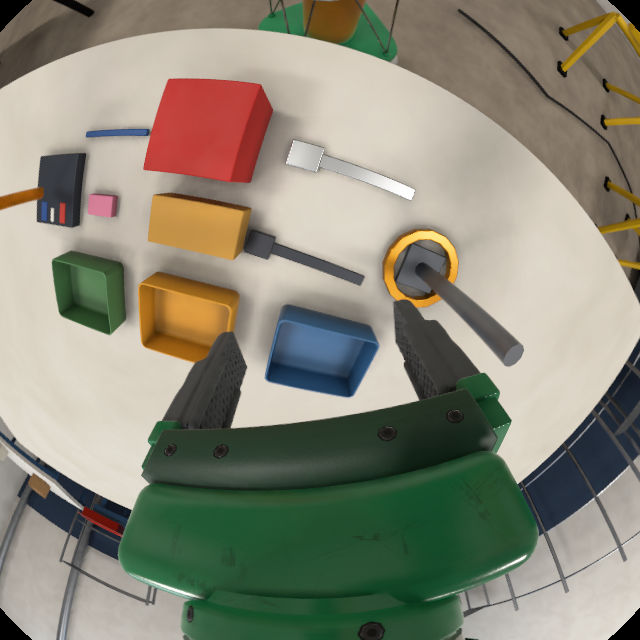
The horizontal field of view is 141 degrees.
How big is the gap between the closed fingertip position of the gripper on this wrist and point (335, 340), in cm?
24.2

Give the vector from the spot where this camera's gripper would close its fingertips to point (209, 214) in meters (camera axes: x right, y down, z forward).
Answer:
(-0.121, -0.128, 0.102)

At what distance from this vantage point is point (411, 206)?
30.2 centimetres

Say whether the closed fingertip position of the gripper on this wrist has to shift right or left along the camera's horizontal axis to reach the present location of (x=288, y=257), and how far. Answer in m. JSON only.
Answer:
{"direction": "left", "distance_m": 0.038}

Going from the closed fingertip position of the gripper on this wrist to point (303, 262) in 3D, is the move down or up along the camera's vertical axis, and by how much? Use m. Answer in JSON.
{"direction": "up", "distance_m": 0.085}

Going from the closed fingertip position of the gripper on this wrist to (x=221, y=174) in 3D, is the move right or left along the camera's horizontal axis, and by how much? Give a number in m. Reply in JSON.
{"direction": "left", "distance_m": 0.087}

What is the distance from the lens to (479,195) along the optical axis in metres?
0.291

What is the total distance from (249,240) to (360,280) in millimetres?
156

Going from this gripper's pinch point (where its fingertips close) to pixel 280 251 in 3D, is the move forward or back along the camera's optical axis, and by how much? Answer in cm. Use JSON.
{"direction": "forward", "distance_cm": 16.9}

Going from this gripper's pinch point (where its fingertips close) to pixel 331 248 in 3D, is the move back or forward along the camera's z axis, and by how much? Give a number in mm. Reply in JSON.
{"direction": "forward", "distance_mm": 175}

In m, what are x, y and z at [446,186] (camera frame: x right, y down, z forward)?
(0.170, -0.179, 0.287)

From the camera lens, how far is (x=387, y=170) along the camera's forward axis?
27.9cm

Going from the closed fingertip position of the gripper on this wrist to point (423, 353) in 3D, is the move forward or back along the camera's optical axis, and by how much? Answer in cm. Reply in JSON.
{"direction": "back", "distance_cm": 5.6}

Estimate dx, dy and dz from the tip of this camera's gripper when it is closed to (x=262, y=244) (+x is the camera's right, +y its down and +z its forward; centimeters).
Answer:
(-7.0, -10.5, 15.9)

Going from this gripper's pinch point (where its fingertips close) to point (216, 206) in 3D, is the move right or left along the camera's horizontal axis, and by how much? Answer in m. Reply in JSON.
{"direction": "left", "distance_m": 0.112}

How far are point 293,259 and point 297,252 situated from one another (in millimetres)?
11

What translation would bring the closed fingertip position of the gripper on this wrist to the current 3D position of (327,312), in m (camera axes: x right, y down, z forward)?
(0.014, -0.021, 0.220)

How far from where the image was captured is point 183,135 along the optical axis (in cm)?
17.5

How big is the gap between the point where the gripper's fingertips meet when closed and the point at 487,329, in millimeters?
146
